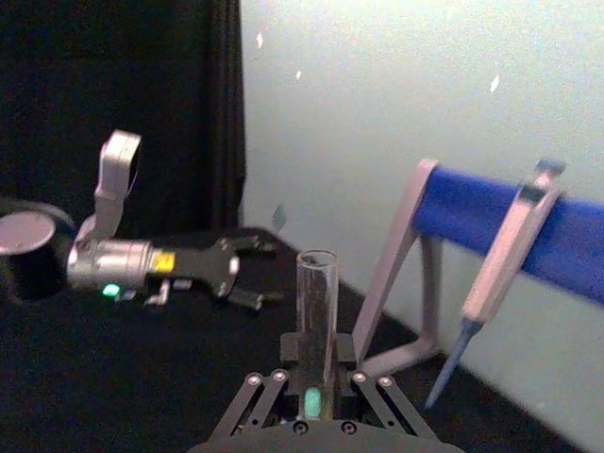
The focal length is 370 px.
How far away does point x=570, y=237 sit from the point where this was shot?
11.0in.

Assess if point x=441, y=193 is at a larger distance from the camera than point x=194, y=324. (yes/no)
No.

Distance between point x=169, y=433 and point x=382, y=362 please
10.4in.

